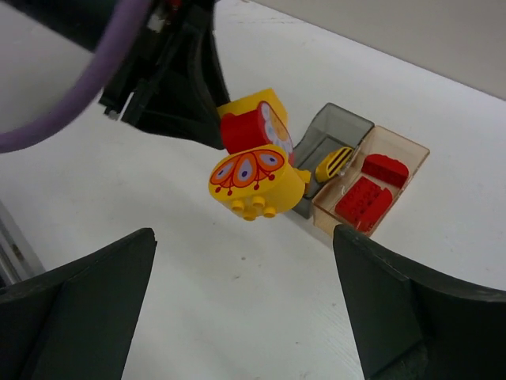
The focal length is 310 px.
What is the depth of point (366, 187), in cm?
43.3
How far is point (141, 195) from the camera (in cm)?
49.9
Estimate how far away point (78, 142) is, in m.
0.58
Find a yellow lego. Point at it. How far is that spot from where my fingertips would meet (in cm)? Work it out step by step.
Where the fingertips would meet: pixel (243, 232), depth ≈ 14.9 cm
Yellow lego: pixel (255, 182), depth ≈ 20.5 cm
Ahead = object depth - fingertip depth = 20.5 - 14.9 = 5.6 cm
Right of the fingertips ≈ 0.6 cm
Down from the fingertips ≈ -2.6 cm
Straight-line distance = sqrt(ahead^2 + right^2 + down^2) = sqrt(5.6^2 + 0.6^2 + (-2.6)^2) = 6.2 cm
